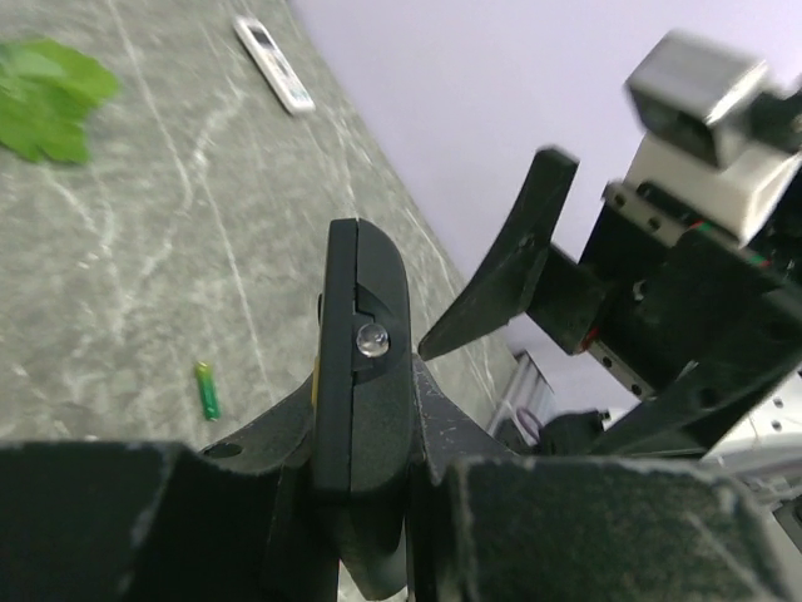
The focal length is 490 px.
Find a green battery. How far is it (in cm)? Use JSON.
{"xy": [207, 391], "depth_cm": 35.6}
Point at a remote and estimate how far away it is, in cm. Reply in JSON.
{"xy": [260, 44], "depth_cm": 60.6}
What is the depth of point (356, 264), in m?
0.075
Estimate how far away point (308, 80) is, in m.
0.706
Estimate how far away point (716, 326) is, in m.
0.197
